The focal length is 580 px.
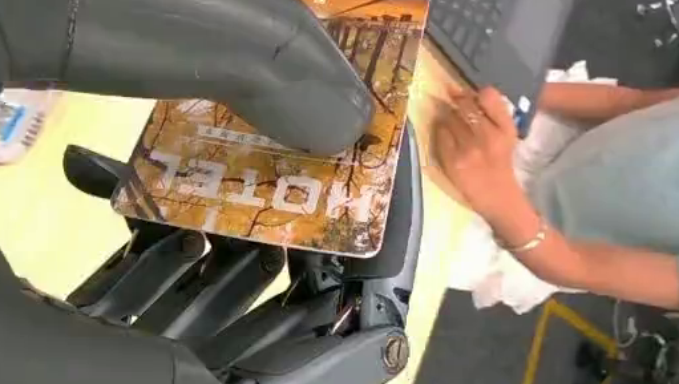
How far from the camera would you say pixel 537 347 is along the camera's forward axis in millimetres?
1865

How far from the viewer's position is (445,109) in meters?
0.57

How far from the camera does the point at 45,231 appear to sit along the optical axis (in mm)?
348

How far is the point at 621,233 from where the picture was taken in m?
0.80

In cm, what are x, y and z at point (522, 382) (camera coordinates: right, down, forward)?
(59.3, 61.6, 181.8)

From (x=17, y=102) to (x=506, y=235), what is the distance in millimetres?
470

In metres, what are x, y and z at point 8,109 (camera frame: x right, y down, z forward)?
(-0.178, -0.044, 0.314)

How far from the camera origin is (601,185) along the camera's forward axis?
2.687 feet

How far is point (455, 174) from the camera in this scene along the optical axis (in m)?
0.56

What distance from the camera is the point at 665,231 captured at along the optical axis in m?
0.75

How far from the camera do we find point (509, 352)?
177.2 cm

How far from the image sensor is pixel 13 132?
0.32 meters

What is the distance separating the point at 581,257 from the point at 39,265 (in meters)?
0.57

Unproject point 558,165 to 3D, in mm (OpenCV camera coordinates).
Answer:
(340, -41, 882)
